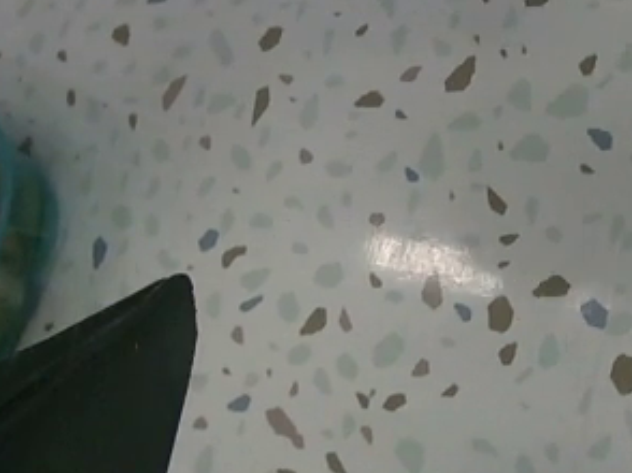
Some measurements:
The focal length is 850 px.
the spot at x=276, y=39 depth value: 54.9 centimetres
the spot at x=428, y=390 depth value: 44.4 centimetres
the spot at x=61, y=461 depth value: 10.4 centimetres
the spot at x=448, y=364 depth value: 44.2 centimetres
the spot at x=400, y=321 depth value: 46.1 centimetres
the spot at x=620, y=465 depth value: 38.6 centimetres
